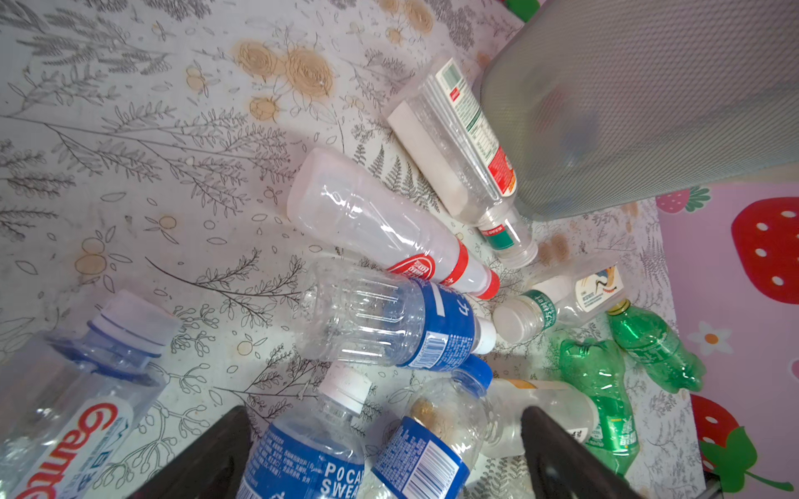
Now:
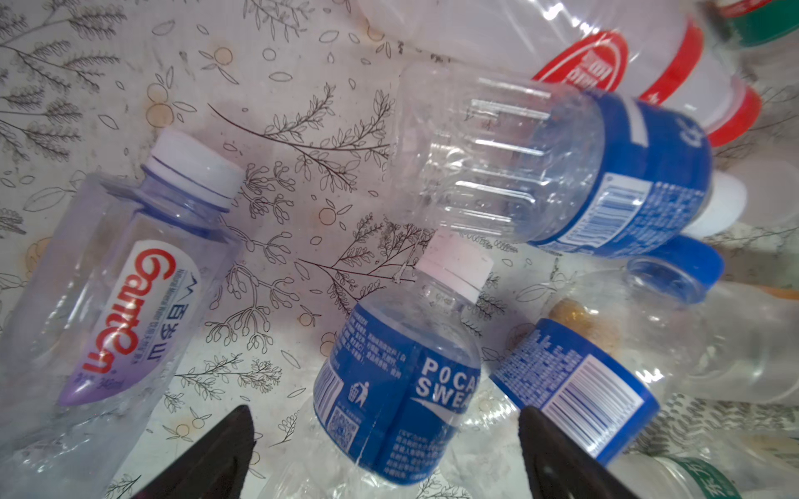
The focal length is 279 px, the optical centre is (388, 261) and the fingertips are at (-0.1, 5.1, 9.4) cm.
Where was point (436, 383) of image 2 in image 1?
[334, 481]
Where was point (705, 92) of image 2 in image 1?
[475, 275]
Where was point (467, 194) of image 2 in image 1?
[355, 343]
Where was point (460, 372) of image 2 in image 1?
[351, 469]
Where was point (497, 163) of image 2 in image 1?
[372, 325]
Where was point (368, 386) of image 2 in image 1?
[284, 495]
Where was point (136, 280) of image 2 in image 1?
[75, 434]
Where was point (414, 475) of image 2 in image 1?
out of view
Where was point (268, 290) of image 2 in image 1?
[177, 421]
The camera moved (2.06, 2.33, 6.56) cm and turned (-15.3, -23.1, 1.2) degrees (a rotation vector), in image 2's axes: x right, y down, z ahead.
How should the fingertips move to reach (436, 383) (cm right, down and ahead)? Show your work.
Match in image 1: (334, 481)
Lens distortion: small
Corrected for the turn = (334, 481) rotated by (15.3, 23.1, -1.2) degrees = (452, 380)
Disparity in x = 452 − 436 = 16 px
Pixels from centre = 452 − 388 = 64 px
Depth = (focal length × move right − pixels from centre × move ahead) / disparity = (279 × 2.06 − 64 × 6.56) / 16 = (574.74 − 419.84) / 16 = 154.9 / 16 = 9.7 cm
Right of the camera ≈ 1.7 cm
Down from the camera ≈ 3.9 cm
From the fingertips = (right, down, depth) − fingertips = (1.7, 3.9, 9.7) − (-0.1, 5.1, 9.4) = (1.8, -1.2, 0.3) cm
Would closing now pinch that exact spot? maybe
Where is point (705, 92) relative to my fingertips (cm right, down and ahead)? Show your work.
Match in image 1: (475, 275)
Lens distortion: small, but non-square pixels can throw off triangulation
Depth ≈ 13.7 cm
Right of the camera ≈ 15.6 cm
Down from the camera ≈ -7.8 cm
From the fingertips = (right, down, depth) − fingertips = (15.6, -7.8, 13.7) − (-0.1, 5.1, 9.4) = (15.7, -12.9, 4.3) cm
Would closing now pinch that exact spot? no
